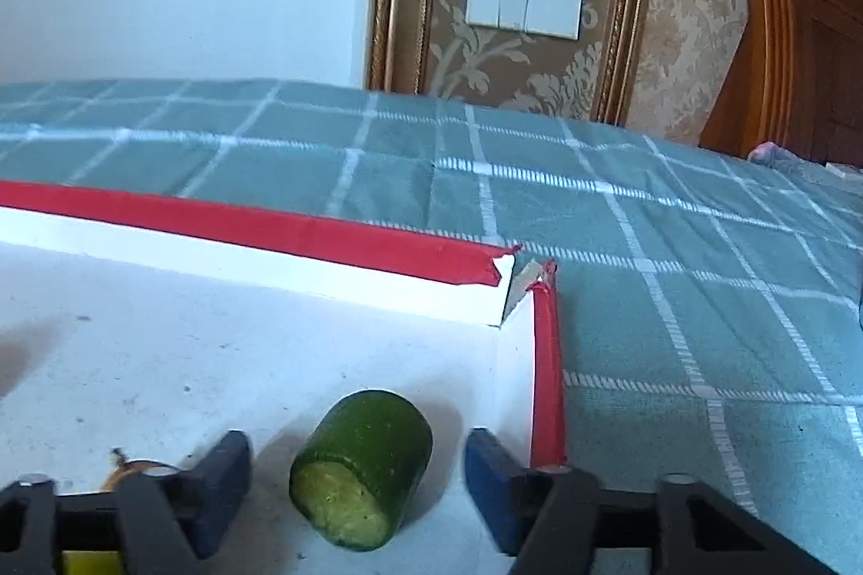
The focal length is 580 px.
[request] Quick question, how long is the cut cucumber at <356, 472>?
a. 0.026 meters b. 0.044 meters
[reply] b
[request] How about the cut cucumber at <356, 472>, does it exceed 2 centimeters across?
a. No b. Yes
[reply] b
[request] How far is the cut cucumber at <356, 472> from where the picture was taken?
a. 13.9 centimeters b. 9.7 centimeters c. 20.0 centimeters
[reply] a
